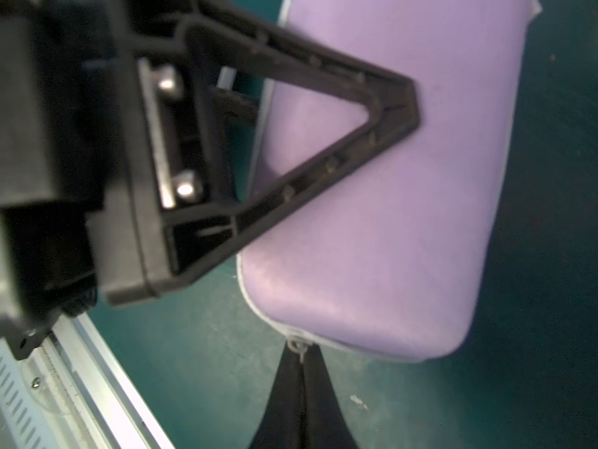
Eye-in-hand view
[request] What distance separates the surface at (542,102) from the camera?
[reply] 18 cm
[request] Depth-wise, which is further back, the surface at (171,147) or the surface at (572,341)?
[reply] the surface at (572,341)
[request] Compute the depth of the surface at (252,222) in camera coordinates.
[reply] 7 cm
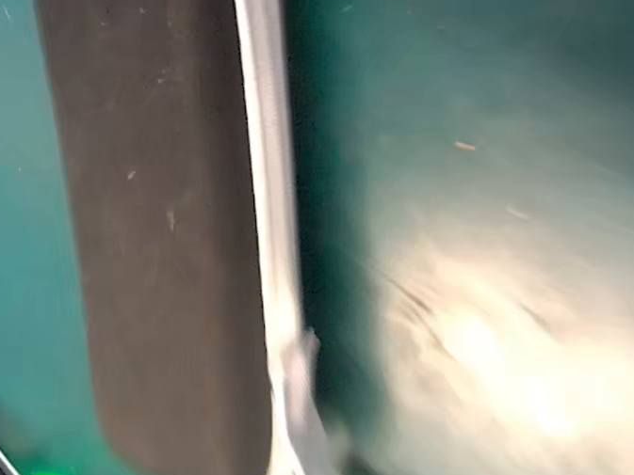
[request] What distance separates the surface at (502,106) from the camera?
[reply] 16 cm
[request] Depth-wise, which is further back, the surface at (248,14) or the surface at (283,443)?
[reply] the surface at (283,443)
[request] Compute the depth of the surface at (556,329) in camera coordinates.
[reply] 16 cm
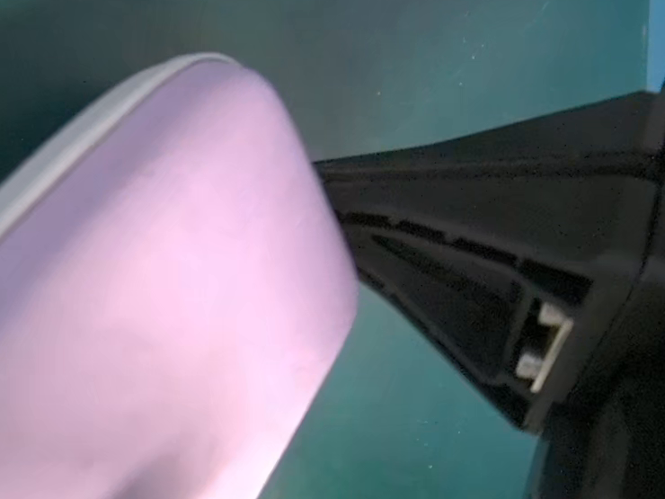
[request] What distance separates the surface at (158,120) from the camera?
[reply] 10 cm
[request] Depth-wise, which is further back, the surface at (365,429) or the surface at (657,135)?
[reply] the surface at (365,429)
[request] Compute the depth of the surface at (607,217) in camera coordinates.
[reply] 13 cm
